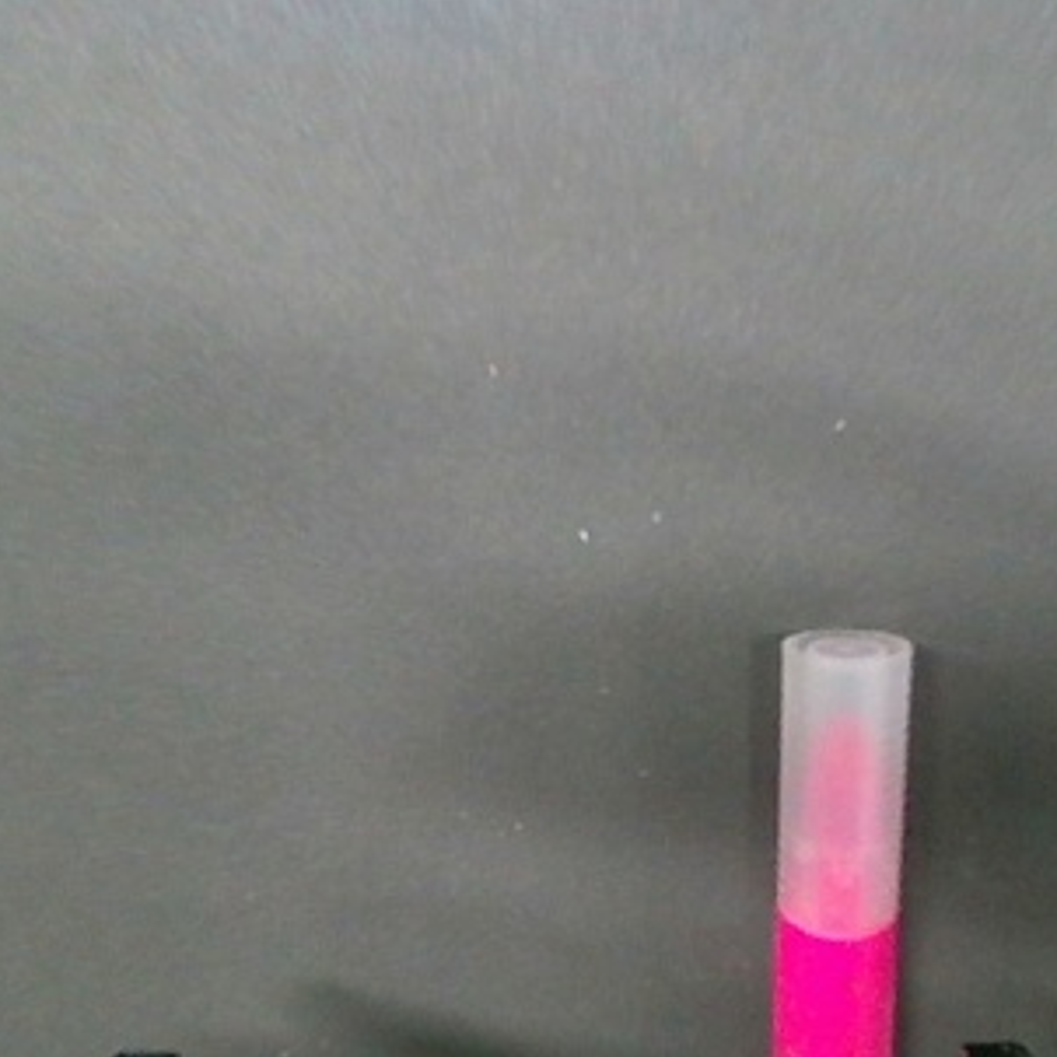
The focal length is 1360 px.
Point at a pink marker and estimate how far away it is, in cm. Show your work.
Pixel: (841, 673)
Edge pixels: (774, 1039), (889, 1044)
Size in pixels = sqrt((889 - 774)^2 + (1044 - 1039)^2) = 115 px
Physical size ≈ 1.5 cm
Distance = focal length * physical size / size in pixels = 1360 * 1.5 / 115 = 17.7 cm
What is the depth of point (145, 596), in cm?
16.8
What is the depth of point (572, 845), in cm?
17.4
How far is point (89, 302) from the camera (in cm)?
15.9
